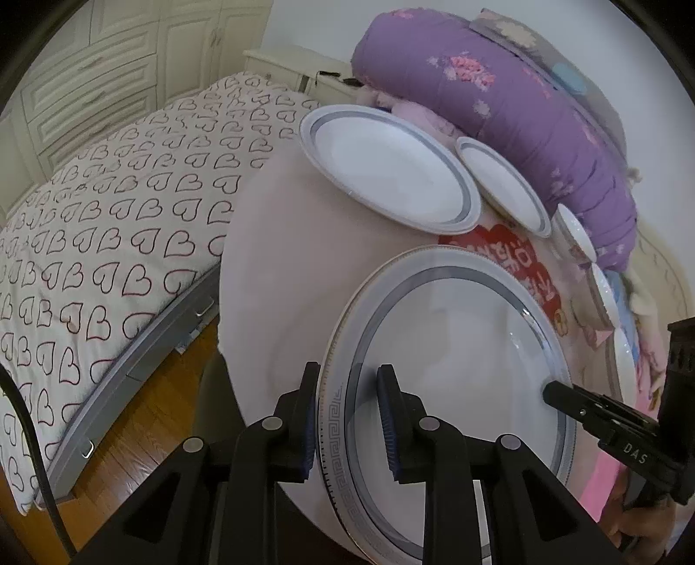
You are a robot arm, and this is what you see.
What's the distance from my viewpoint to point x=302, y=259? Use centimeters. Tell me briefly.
The depth is 21.2cm.
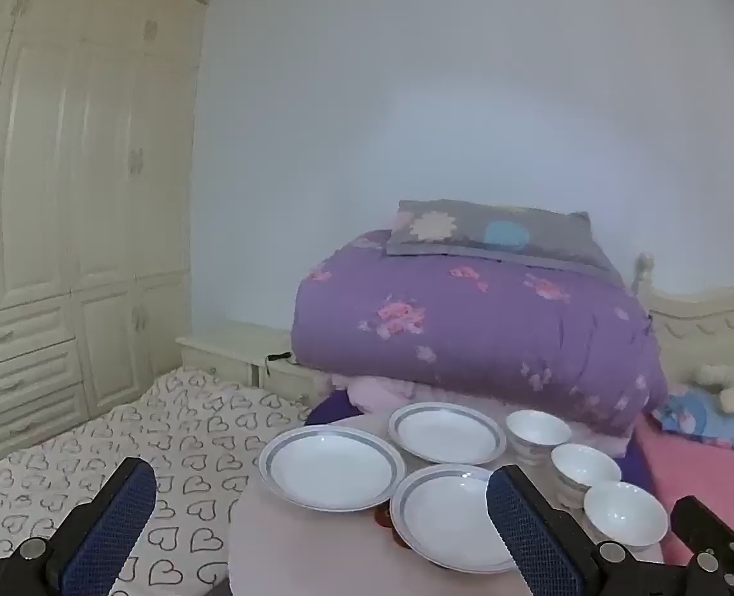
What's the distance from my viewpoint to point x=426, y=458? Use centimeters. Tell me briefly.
The depth is 48.9cm.
